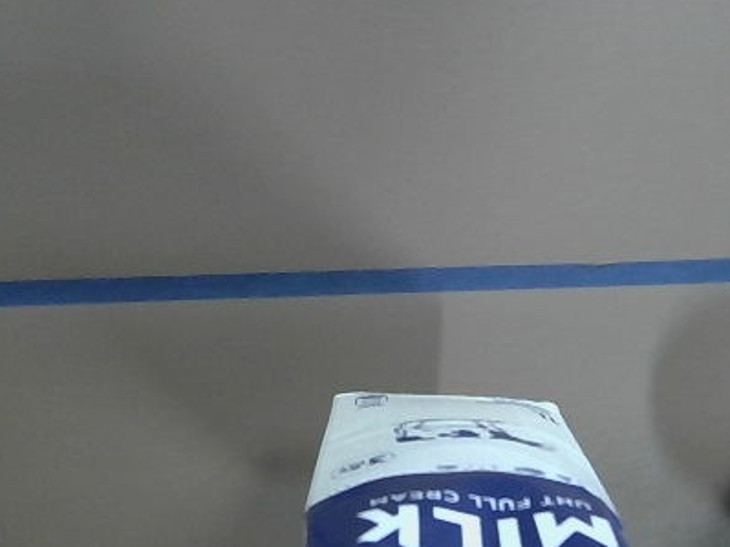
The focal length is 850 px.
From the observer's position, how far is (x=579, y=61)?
33.2 centimetres

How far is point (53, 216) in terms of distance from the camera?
32.8cm

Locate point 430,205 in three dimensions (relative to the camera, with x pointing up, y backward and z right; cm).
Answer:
(2.7, -33.4, 2.6)

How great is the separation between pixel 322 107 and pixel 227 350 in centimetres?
10.1

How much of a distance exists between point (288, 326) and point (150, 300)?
0.053 metres

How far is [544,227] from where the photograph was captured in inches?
13.24

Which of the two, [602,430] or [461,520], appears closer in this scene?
[461,520]

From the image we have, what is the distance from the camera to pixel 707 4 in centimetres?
33.3

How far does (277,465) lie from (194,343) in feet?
0.191

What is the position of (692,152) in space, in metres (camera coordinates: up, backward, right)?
(0.049, -0.337, 0.132)

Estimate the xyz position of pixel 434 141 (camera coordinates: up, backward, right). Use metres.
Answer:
(0.051, -0.332, 0.027)

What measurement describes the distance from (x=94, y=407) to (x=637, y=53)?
25.3 cm

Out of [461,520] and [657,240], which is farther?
[657,240]

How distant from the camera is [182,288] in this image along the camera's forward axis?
33.2cm

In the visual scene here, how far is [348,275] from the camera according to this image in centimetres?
33.4

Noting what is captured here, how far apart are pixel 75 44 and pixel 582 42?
0.192 metres

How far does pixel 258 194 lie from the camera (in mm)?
330

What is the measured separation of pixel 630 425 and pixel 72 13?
26.9cm

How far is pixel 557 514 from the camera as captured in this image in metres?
0.182

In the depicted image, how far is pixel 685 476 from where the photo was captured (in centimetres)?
34.6
